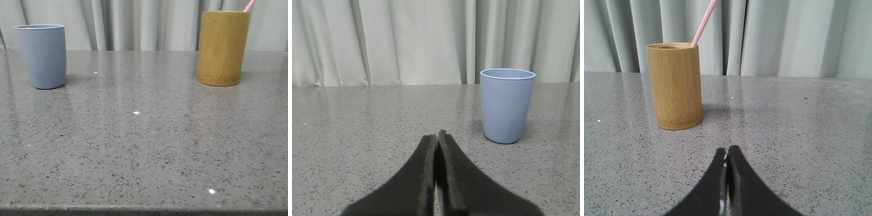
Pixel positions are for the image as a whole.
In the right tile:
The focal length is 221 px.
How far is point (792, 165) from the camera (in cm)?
27.3
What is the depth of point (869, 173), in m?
0.259
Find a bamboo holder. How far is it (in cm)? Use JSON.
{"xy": [674, 85], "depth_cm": 32.4}
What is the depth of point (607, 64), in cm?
72.3
